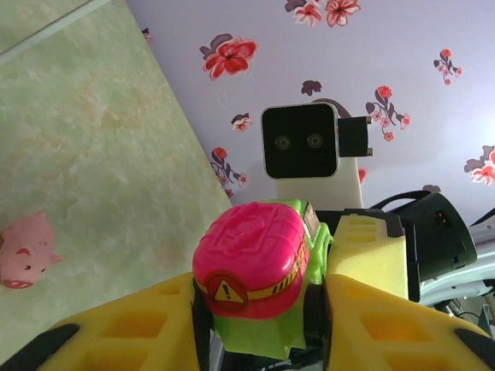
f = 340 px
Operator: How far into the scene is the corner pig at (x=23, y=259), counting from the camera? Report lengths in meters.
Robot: 0.214
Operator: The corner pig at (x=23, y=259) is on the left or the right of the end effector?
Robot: left
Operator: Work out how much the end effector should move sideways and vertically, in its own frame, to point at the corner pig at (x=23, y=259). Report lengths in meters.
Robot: left by 0.155 and down by 0.085
